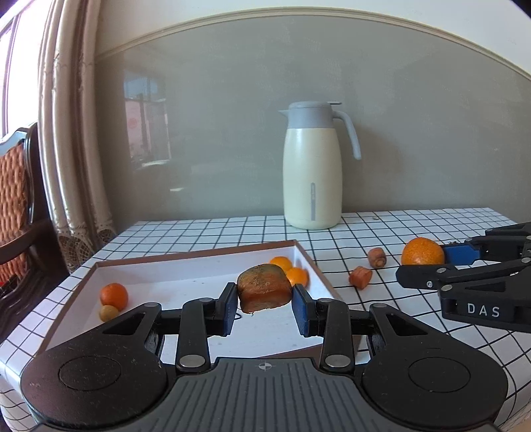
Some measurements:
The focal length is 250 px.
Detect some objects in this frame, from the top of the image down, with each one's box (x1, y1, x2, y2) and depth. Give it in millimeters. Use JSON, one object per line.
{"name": "cream thermos jug", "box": [279, 101, 361, 230], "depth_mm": 484}
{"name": "white rectangular tray", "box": [47, 240, 340, 364], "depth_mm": 365}
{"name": "reddish brown nut", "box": [368, 248, 387, 269], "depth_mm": 361}
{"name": "reddish brown nut", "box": [349, 266, 372, 289], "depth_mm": 320}

